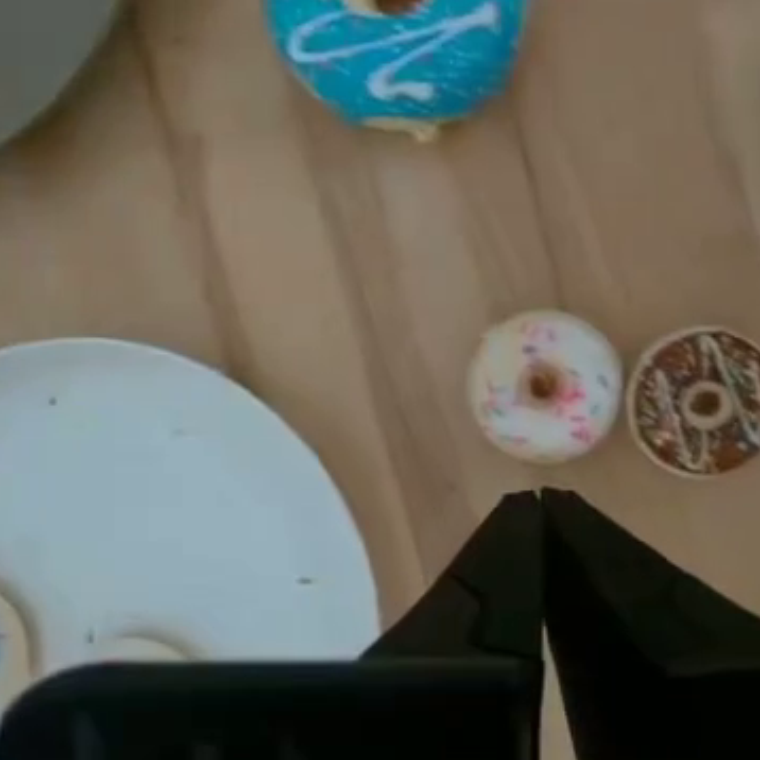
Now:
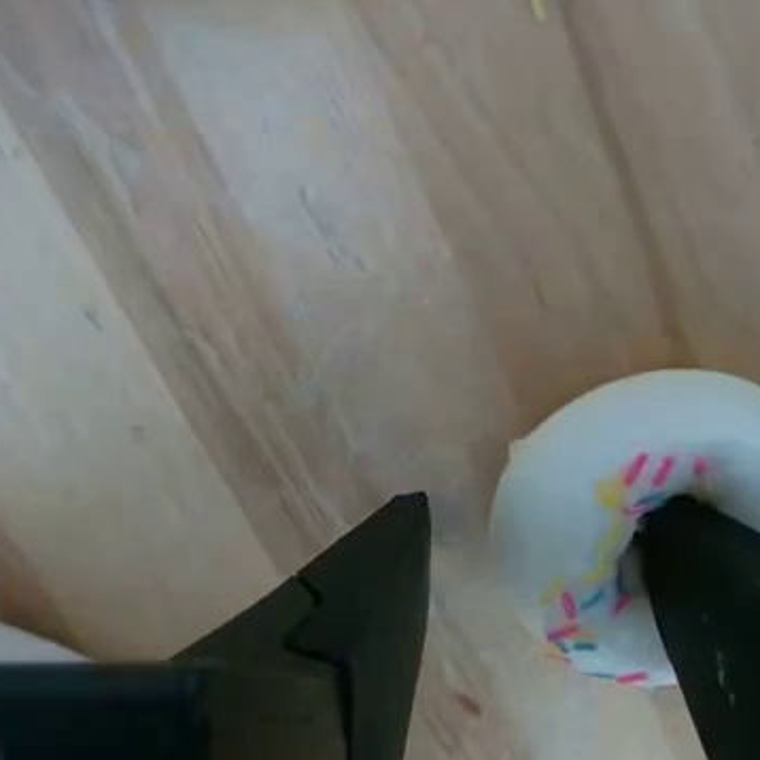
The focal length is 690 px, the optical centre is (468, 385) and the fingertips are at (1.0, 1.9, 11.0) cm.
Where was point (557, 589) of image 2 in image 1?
[486, 378]
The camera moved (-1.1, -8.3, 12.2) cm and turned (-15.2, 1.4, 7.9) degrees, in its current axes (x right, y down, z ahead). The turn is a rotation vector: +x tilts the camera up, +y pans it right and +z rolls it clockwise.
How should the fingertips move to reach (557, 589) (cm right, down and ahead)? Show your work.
Match in image 1: (486, 378)
Lens distortion: small
With the camera's turn undone = (486, 378) rotated by (15.2, -1.4, -7.9) degrees = (455, 189)
Shift in y = 189 - 589 = -400 px
Pixels from centre = 189 - 385 = -196 px
Depth = (focal length * move down - pixels from centre * move ahead) / shift = (690 * (-8.3) - (-196) * 12.2) / (-400) = (-5727 - (-2391.2)) / (-400) = -3335.8 / (-400) = 8.3 cm
Right of the camera = (x - centre x) * depth / focal length = (557 - 468) * 8.3 / 690 = 1.1 cm
Down from the camera = (y - centre y) * depth / focal length = (589 - 385) * 8.3 / 690 = 2.5 cm
From the fingertips = (right, down, depth) - fingertips = (1.1, 2.5, 8.3) - (1.0, 1.9, 11.0) = (0.1, 0.6, -2.7) cm
Between the fingers? maybe
